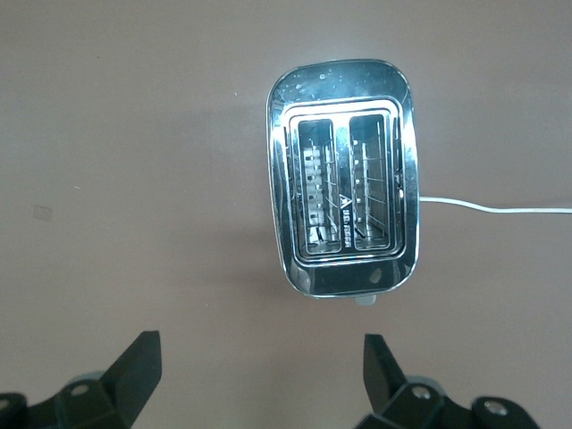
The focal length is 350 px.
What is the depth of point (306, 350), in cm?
58.4
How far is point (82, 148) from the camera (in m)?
0.540
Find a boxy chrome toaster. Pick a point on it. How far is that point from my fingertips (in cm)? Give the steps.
Where the fingertips would meet: at (265, 341), depth ~ 16.4 cm
Boxy chrome toaster: at (342, 152), depth ~ 36.3 cm
Ahead = object depth - fingertip depth = 36.3 - 16.4 = 19.9 cm
Right of the fingertips ~ 6.8 cm
Down from the fingertips ~ -12.6 cm
Distance = sqrt(ahead**2 + right**2 + down**2) = sqrt(19.9**2 + 6.8**2 + (-12.6)**2) = 24.5 cm
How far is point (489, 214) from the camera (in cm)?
54.6
